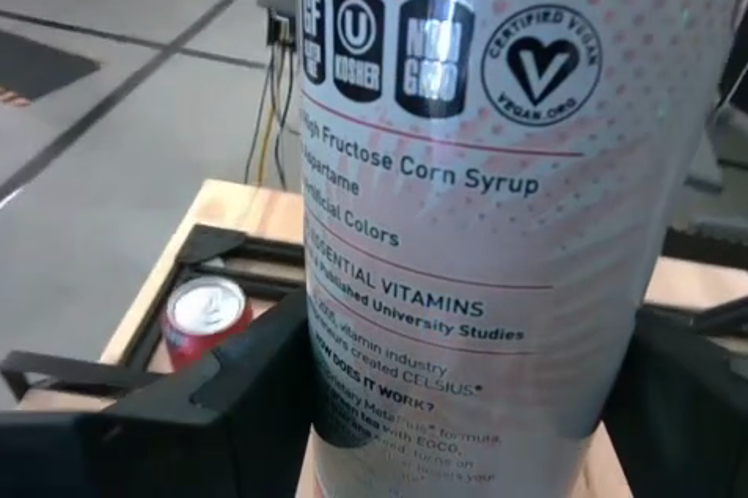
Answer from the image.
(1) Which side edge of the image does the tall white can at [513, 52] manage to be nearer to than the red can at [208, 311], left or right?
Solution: right
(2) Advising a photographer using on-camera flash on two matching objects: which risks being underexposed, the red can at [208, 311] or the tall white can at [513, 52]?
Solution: the red can
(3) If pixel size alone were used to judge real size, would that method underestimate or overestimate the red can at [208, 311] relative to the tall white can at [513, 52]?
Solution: underestimate
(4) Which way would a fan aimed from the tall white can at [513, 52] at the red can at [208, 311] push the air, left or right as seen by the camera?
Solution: left
